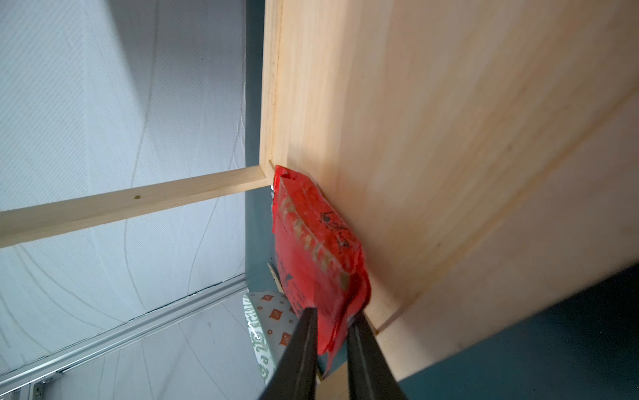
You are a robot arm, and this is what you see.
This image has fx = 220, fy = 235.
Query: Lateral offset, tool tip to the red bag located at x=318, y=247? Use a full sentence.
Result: The lateral move that lines the hand up with the red bag located at x=318, y=247 is 0.4 centimetres left.
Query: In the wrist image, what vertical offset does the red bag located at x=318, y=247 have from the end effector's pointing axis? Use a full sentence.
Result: From the hand camera's perspective, the red bag located at x=318, y=247 is offset from the gripper centerline by 2.6 centimetres up.
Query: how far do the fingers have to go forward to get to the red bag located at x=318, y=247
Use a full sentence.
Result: Counting only the direction the gripper points, the red bag located at x=318, y=247 is ahead of the jaw tips by 1.3 centimetres.
